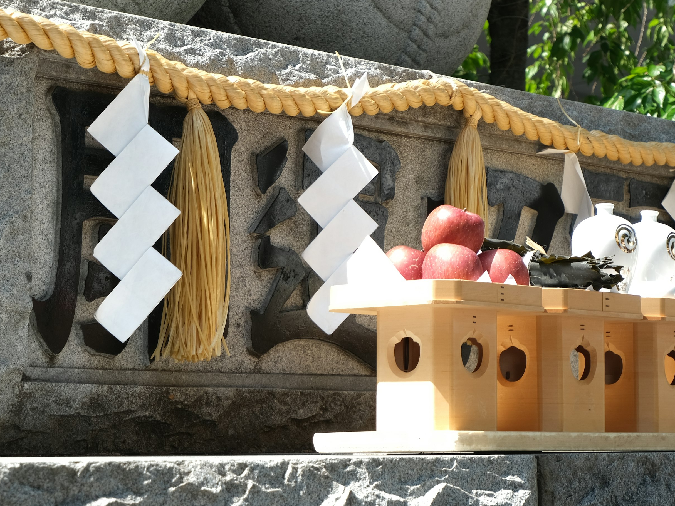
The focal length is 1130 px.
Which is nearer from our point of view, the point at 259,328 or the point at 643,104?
the point at 259,328

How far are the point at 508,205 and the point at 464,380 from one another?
0.87m

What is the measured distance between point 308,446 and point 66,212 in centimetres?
72

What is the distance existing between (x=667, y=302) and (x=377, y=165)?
73 centimetres

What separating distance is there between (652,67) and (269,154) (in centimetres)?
240

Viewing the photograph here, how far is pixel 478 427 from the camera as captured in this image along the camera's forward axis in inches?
77.8

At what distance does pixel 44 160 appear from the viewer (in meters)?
2.16

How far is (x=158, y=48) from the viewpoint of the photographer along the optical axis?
229cm

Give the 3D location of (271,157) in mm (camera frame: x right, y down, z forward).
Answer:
(-142, -205, 2431)

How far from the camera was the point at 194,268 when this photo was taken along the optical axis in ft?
7.33

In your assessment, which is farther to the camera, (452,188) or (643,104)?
(643,104)

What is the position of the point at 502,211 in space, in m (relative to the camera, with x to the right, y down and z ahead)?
(0.40, -0.10, 2.74)

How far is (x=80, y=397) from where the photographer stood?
85.9 inches

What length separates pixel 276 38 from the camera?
2854 mm

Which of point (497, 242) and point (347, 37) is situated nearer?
point (497, 242)

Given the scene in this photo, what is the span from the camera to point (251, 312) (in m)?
2.39

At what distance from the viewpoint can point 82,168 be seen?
2.21 meters

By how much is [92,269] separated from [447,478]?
2.64ft

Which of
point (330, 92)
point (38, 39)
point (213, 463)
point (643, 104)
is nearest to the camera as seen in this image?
point (213, 463)

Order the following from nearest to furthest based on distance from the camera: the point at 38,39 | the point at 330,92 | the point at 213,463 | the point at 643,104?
the point at 213,463 < the point at 38,39 < the point at 330,92 < the point at 643,104

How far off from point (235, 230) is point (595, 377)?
0.80 m

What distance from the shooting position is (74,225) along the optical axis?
86.2 inches

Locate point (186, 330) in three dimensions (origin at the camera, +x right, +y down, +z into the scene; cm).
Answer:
(-29, 15, 223)
